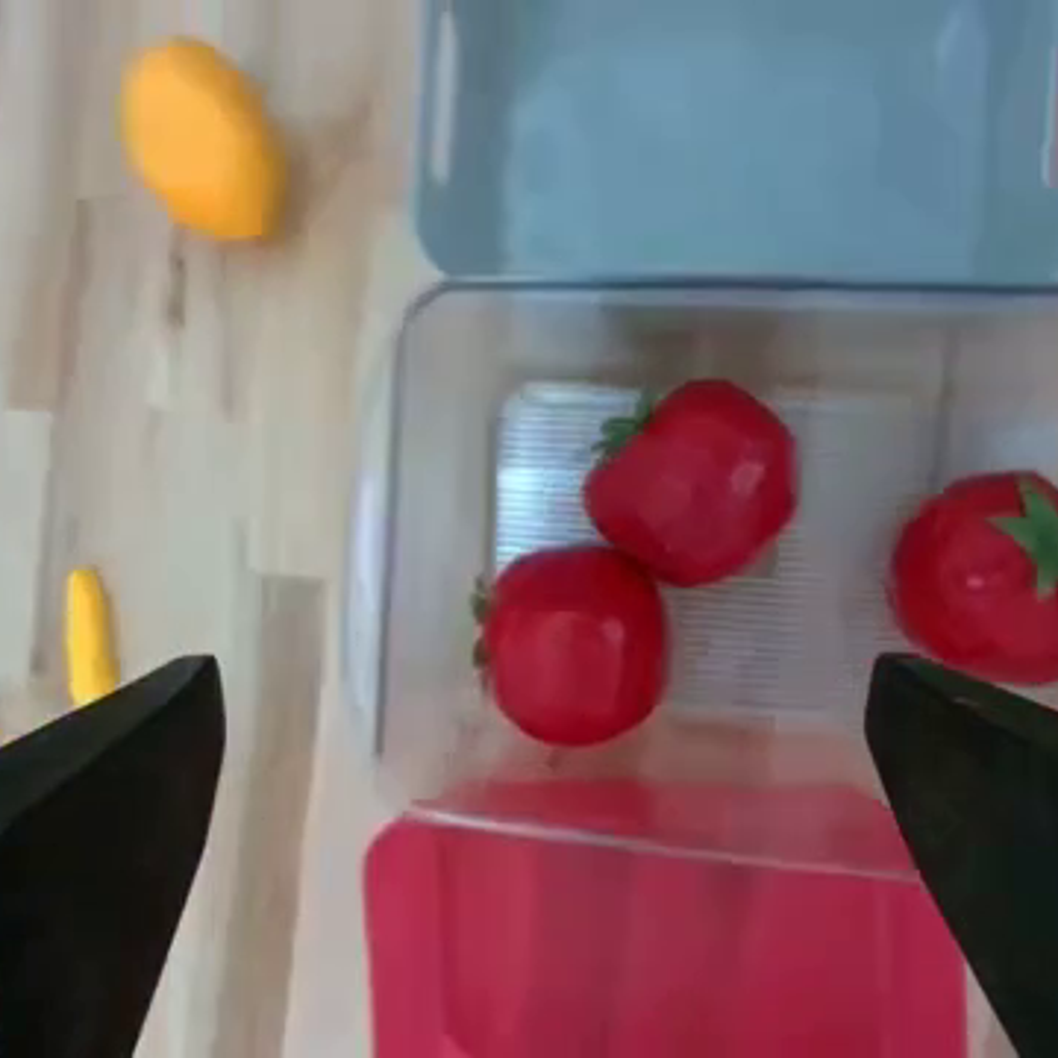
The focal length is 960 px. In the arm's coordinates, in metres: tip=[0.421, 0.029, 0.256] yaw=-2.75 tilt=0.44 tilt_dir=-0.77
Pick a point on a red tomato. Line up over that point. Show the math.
Red tomato: at (689, 495)
Spot straight below the gripper: (607, 631)
Error right in the image ≈ 0.025 m
Error up in the image ≈ 0.043 m
Image right, in the arm's axes = (cos(yaw), sin(yaw)) = (cos(-2.75), sin(-2.75)) = (-0.924, -0.382)
Image up, in the arm's axes = (-sin(yaw), cos(yaw)) = (0.382, -0.924)
Move = error right · image right + error up · image up = 0.025 · (-0.924, -0.382) + 0.043 · (0.382, -0.924) = (-0.007, -0.049) m
New position = tip + move = (0.421, 0.029) + (-0.007, -0.049) = (0.414, -0.020) m
Length of the move = √((-0.007)² + (-0.049)²) = 0.049 m
Lined up to begin with (within 0.02 m)? 0.049 ≥ 0.02, so no
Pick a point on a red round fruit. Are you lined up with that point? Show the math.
Red round fruit: at (571, 650)
Spot straight below the gripper: (607, 631)
Error right in the image ≈ -0.012 m
Error up in the image ≈ -0.006 m
Image right, in the arm's axes = (cos(yaw), sin(yaw)) = (cos(-2.75), sin(-2.75)) = (-0.924, -0.382)
Image up, in the arm's axes = (-sin(yaw), cos(yaw)) = (0.382, -0.924)
Move = error right · image right + error up · image up = -0.012 · (-0.924, -0.382) + (-0.006) · (0.382, -0.924) = (0.009, 0.010) m
New position = tip + move = (0.421, 0.029) + (0.009, 0.010) = (0.430, 0.039) m
Length of the move = √(0.009² + 0.010²) = 0.013 m
Lined up (within 0.02 m)? 0.013 < 0.02, so yes
